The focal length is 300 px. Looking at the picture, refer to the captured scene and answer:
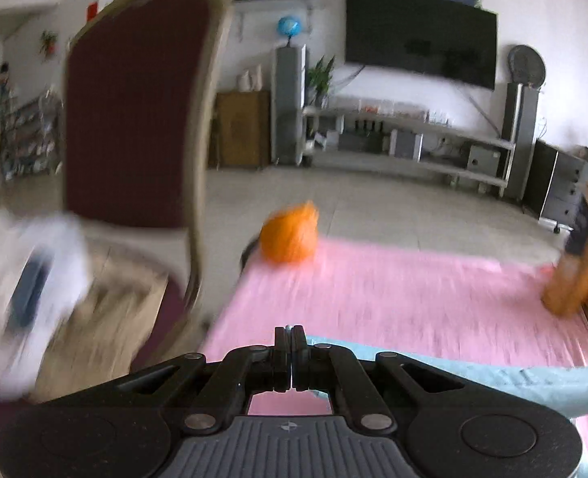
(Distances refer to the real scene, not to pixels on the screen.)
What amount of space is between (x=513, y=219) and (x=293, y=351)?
2.175 metres

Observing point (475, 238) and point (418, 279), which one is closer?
point (418, 279)

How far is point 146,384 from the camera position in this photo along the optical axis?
0.238ft

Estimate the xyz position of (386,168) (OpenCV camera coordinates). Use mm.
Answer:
(692, -541, 2165)

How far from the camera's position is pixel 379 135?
204.5 cm

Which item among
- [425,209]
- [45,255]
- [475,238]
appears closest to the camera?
[45,255]

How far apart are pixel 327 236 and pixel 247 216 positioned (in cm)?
44.3

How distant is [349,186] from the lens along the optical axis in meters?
1.973

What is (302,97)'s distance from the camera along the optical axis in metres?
1.986

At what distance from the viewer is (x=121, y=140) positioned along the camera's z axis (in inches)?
15.73

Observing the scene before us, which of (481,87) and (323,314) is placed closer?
(323,314)

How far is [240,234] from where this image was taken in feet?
4.555

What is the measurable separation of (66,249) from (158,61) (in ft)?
0.956

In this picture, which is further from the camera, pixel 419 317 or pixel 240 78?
pixel 240 78

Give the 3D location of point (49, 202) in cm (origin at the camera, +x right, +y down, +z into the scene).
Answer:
(-210.4, -36.3, 196.3)

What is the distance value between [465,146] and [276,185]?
143.5cm

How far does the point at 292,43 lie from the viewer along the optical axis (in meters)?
1.934

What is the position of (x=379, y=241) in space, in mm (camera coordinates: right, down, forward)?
(397, 10, 1365)

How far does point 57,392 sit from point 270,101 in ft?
7.143

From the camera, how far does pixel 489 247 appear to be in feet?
4.437

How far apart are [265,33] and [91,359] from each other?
2395 mm

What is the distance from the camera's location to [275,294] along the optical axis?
0.447 metres

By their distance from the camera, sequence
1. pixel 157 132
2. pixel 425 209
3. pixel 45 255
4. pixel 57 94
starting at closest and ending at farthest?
pixel 45 255, pixel 157 132, pixel 425 209, pixel 57 94
